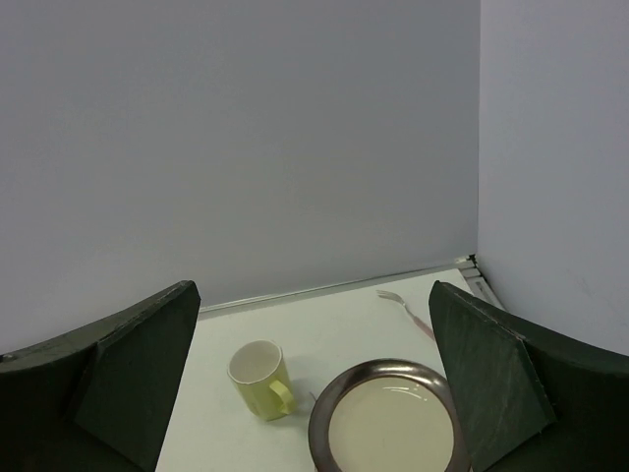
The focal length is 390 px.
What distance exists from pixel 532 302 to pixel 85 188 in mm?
798

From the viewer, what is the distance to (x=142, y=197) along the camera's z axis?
2.343ft

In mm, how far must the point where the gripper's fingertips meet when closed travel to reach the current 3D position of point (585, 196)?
441

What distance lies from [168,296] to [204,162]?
1.963ft

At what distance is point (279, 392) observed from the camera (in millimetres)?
524

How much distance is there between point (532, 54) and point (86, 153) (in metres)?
0.70

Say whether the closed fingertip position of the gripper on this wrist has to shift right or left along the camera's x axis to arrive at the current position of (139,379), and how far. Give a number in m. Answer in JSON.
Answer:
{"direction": "left", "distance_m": 0.045}

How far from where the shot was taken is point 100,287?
825 mm

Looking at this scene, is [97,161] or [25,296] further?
[25,296]

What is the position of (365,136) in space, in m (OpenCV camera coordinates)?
(0.094, -0.171, 0.675)

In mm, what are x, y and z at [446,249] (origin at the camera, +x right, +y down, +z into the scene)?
(287, 31, 819)

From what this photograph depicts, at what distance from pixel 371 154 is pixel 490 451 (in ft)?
2.08

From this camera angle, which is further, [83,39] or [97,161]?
[97,161]

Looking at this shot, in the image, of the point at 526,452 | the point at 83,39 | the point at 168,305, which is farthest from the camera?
the point at 83,39

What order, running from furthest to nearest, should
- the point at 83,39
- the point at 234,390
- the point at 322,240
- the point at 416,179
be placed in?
the point at 322,240, the point at 416,179, the point at 234,390, the point at 83,39

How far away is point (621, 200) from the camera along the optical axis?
0.39 meters

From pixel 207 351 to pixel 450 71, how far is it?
0.66m

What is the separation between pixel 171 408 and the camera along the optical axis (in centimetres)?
12.4

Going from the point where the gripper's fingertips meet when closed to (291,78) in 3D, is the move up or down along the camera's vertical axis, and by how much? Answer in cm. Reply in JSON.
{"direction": "up", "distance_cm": 27.0}

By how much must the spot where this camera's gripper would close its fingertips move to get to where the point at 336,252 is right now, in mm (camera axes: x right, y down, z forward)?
(53, 16, 660)

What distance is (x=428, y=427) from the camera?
538 millimetres

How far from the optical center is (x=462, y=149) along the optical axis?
698 mm

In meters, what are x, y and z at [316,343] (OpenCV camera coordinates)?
(0.011, 0.200, 0.711)

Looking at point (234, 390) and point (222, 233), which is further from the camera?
point (222, 233)

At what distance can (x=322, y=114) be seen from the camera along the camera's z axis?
0.65m

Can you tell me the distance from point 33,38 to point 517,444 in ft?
2.43

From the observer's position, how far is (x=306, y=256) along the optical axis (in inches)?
31.86
